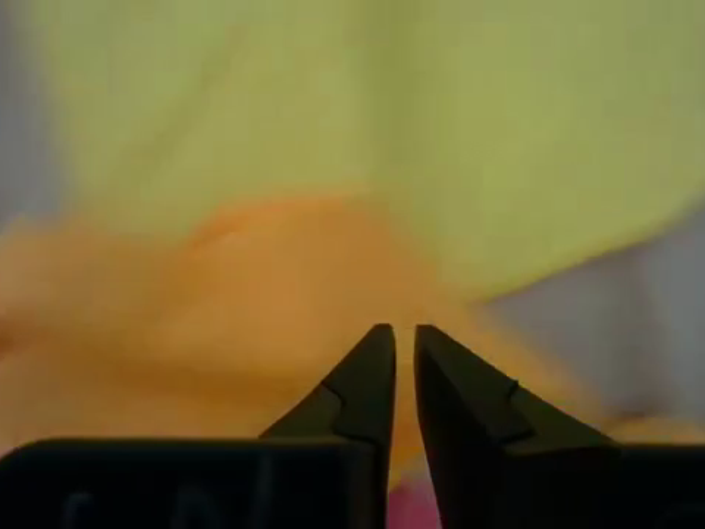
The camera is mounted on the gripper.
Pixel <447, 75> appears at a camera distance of 0.172 m.
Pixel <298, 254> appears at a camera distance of 0.167 m.
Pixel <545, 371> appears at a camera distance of 0.164 m.
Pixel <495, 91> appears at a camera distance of 0.172 m.
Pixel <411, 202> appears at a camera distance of 0.170 m.
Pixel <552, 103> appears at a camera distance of 0.171 m.
